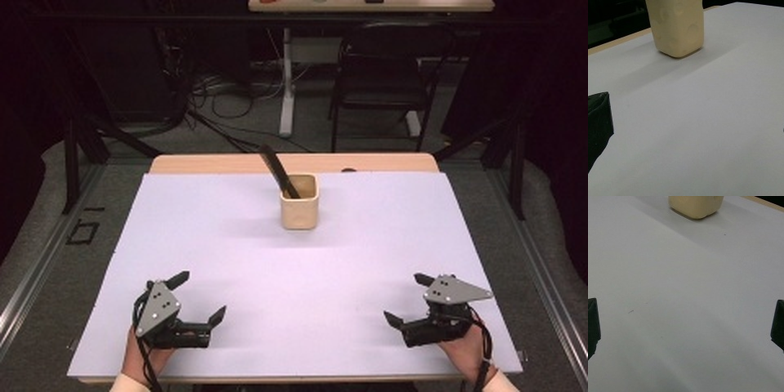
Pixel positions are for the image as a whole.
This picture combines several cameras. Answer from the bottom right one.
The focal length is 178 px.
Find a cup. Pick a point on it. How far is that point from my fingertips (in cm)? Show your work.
Where the fingertips would meet: at (684, 304), depth ≈ 11.2 cm
Cup: at (695, 205), depth ≈ 29.2 cm
Forward = object depth − fingertip depth = 29.2 − 11.2 = 18.0 cm
Right of the fingertips ≈ 3.3 cm
Down from the fingertips ≈ -15.2 cm
Straight-line distance = √(forward² + right² + down²) = √(18.0² + 3.3² + (-15.2)²) = 23.8 cm
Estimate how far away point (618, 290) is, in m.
0.200
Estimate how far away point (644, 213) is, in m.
0.321
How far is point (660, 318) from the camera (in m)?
0.181
